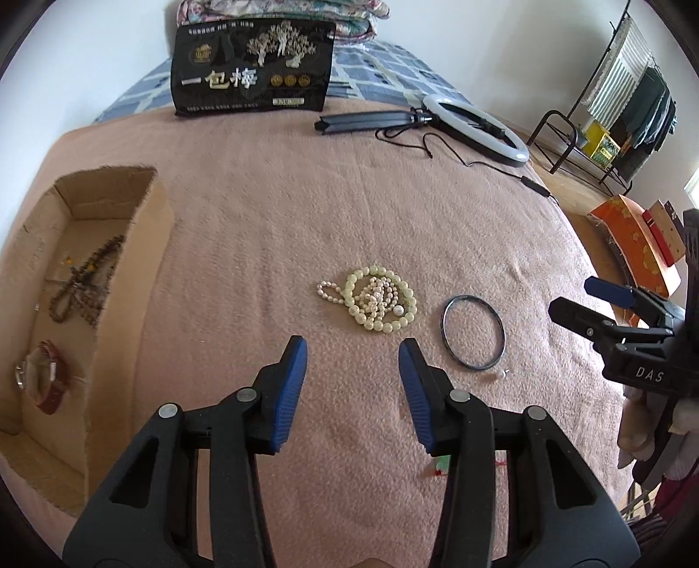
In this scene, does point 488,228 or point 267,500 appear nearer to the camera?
point 267,500

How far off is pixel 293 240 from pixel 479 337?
181 mm

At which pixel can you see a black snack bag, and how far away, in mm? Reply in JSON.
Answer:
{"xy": [254, 66], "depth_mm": 274}

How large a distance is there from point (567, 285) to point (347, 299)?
309 millimetres

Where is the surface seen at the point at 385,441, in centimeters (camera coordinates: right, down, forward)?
(2.3, 11.2, 15.6)

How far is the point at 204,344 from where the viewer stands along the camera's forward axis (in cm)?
16.4

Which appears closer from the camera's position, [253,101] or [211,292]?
[211,292]

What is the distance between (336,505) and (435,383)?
12.6cm

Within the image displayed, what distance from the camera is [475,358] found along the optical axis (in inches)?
7.87

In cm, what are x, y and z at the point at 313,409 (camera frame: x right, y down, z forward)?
(-2.4, 8.7, 15.9)

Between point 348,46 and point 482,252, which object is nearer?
point 482,252

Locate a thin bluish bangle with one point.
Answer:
(474,332)

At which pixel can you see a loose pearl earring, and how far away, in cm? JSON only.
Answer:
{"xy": [503, 372], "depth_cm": 19.8}

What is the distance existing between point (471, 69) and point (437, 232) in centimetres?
167.3

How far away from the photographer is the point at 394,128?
0.366 metres

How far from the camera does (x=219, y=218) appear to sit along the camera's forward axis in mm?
222

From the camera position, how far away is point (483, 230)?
0.943 ft

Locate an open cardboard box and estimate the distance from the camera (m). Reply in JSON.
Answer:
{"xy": [144, 245], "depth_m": 0.150}

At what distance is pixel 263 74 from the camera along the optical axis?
28.6cm

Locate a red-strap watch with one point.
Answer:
(46, 378)

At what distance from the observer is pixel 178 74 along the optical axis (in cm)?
23.5

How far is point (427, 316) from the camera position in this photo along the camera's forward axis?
21.3cm
